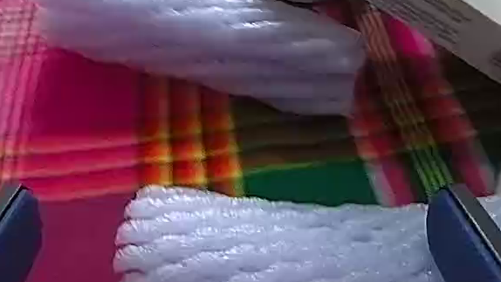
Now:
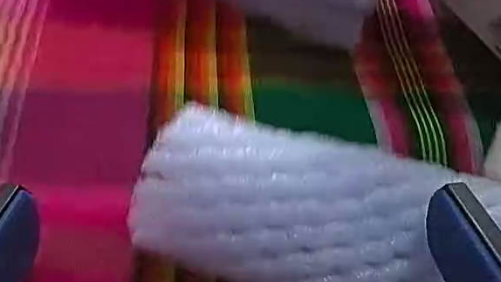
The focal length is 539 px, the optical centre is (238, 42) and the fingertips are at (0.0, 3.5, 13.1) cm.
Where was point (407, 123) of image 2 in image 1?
[411, 180]
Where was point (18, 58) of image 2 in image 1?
[6, 174]
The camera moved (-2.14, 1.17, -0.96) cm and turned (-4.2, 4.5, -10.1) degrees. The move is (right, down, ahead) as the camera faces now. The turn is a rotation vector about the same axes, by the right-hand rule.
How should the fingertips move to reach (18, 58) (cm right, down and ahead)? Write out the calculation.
Same point in image 1: (6, 174)
Lens distortion: too large to triangulate
Estimated depth: about 16.4 cm
Right of the camera: about -7.1 cm
Down from the camera: about 0.5 cm
Offset = (right, down, depth) - fingertips = (-7.1, 0.5, 16.4) - (0.0, 3.5, 13.1) = (-7.1, -3.0, 3.3) cm
If I closed now, would that point be between the fingertips? no
